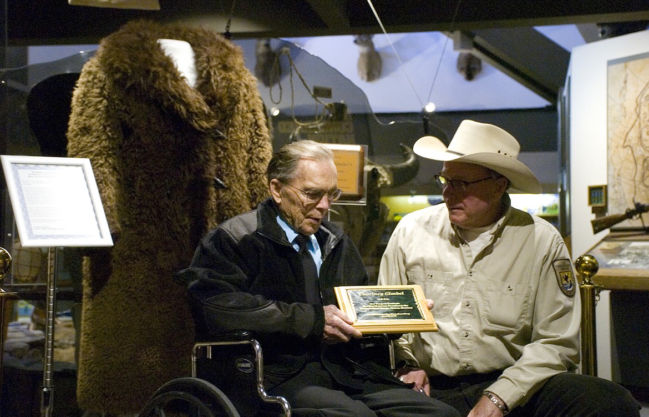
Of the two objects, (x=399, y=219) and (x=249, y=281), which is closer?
(x=249, y=281)

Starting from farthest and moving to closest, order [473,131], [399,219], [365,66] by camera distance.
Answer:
[365,66], [399,219], [473,131]

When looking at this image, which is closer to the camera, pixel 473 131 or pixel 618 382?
pixel 473 131

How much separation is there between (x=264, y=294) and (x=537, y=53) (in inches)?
132

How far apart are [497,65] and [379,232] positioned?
2007 mm

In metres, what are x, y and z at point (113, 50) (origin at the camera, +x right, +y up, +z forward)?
(-0.95, 0.71, 2.92)

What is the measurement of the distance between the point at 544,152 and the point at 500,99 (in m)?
0.50

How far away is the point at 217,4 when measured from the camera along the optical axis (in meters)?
4.17

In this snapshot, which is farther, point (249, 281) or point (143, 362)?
point (143, 362)

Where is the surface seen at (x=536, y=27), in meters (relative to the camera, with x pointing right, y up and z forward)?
(1.59, 1.36, 4.90)

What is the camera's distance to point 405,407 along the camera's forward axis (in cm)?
222

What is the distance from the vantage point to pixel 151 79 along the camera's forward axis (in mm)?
2916

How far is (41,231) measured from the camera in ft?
8.01

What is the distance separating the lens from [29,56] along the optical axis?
3.52 meters

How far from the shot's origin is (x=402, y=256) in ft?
9.27

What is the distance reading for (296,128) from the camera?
3.72m

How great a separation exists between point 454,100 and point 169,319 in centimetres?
230

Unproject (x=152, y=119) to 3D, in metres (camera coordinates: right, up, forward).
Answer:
(-0.78, 0.40, 2.96)

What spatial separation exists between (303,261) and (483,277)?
743 millimetres

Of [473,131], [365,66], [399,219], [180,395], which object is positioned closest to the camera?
[180,395]

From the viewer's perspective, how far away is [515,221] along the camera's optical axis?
8.98 ft

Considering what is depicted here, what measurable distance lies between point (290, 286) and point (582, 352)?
1739 mm

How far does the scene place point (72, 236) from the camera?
2516 millimetres
